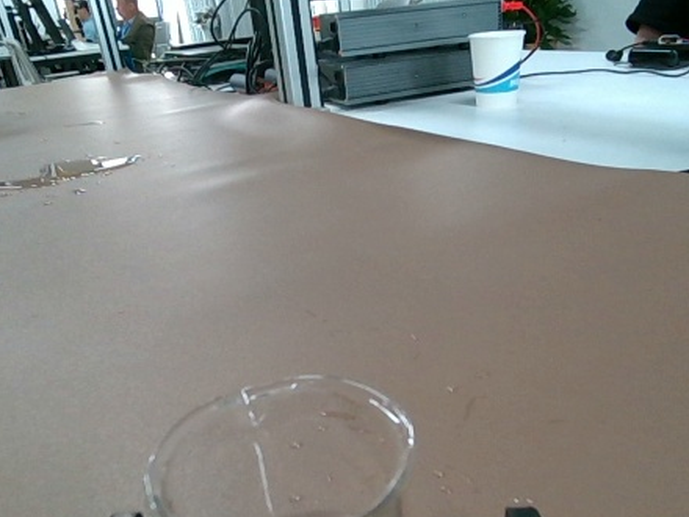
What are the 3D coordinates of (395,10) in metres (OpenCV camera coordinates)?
(0.070, -0.337, 0.843)

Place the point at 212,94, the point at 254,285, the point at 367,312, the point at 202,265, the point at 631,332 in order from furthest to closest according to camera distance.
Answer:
1. the point at 212,94
2. the point at 202,265
3. the point at 254,285
4. the point at 367,312
5. the point at 631,332

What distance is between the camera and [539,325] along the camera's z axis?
0.253 metres

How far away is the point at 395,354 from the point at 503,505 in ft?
0.289

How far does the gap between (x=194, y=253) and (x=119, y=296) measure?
2.39 inches

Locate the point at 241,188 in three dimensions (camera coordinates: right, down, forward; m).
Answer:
(-0.082, -0.055, 0.496)

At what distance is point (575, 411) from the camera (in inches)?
7.84

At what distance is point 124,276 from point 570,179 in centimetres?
30.4

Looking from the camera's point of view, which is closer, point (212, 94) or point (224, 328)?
point (224, 328)

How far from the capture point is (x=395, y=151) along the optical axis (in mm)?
561

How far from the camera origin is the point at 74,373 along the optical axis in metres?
0.258

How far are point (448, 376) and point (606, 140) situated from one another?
42.5 cm

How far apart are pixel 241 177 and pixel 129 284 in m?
0.205

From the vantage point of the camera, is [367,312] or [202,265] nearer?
[367,312]

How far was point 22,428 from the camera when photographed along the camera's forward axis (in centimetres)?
22.6

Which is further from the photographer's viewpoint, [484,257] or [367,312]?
[484,257]

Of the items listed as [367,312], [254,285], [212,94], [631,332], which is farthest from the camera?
[212,94]

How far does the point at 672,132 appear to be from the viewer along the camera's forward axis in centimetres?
56.8

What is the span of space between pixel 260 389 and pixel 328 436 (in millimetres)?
41

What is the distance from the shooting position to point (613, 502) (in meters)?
0.161

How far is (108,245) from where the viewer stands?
0.405 metres

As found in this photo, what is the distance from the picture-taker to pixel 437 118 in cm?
74.3

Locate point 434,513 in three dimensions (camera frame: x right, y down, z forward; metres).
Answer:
(0.025, 0.072, 0.166)
